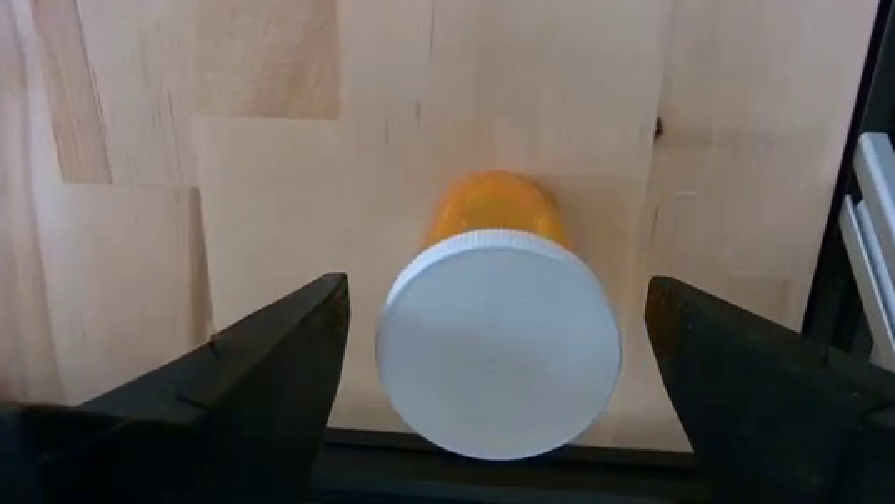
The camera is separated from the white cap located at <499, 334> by 9.0 cm.
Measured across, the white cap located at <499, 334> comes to 4.1 cm.
